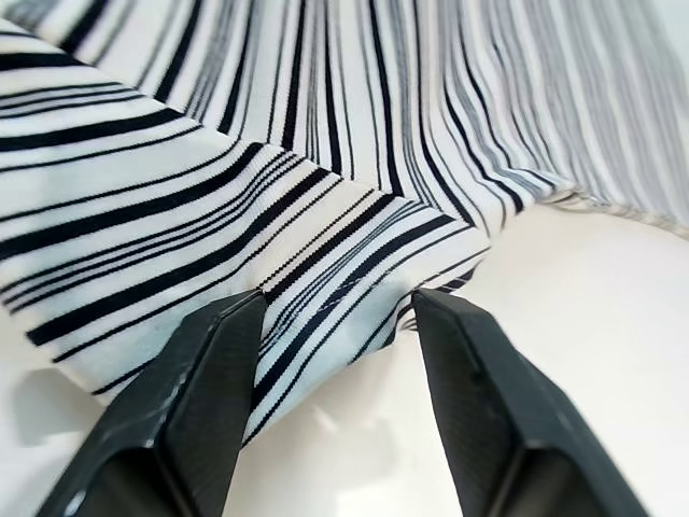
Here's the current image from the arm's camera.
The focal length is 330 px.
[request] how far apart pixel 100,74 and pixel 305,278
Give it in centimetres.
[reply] My estimate is 7.7 centimetres.
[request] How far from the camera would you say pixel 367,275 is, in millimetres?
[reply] 107 millimetres.
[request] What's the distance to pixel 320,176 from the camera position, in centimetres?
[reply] The depth is 11.5 centimetres.
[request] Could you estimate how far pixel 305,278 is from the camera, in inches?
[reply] Maybe 4.2 inches.
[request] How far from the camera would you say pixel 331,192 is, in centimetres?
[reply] Close to 11.5 centimetres.
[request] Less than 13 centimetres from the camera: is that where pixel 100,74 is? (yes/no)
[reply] yes
